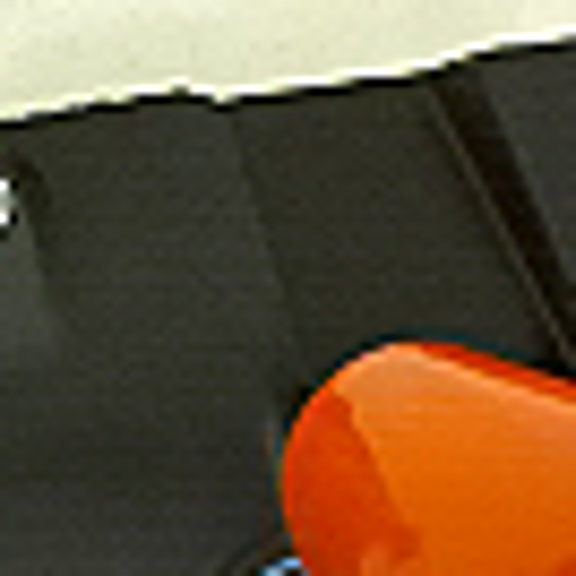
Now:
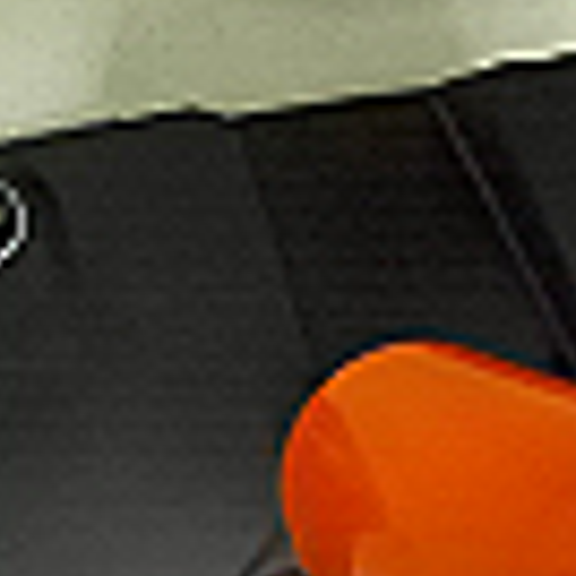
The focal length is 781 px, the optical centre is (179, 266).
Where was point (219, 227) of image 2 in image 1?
[207, 211]
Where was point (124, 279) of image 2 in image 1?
[111, 263]
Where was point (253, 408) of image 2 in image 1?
[241, 393]
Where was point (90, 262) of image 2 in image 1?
[76, 245]
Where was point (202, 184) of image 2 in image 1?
[189, 167]
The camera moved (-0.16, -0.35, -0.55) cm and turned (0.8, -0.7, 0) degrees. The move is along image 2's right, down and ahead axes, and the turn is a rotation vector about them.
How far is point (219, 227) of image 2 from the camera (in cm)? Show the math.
Match in image 1: (207, 211)
Lens distortion: small
Corrected for the turn = (207, 211) rotated by (-0.8, 0.7, 0) degrees = (217, 222)
Disparity in y = 222 - 227 = -5 px, too small to triangulate
Depth ≈ 47.0 cm
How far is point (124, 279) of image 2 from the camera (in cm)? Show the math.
Match in image 1: (111, 263)
Lens distortion: small
Corrected for the turn = (111, 263) rotated by (-0.8, 0.7, 0) degrees = (121, 274)
Disparity in y = 274 - 279 = -5 px, too small to triangulate
Depth ≈ 45.2 cm
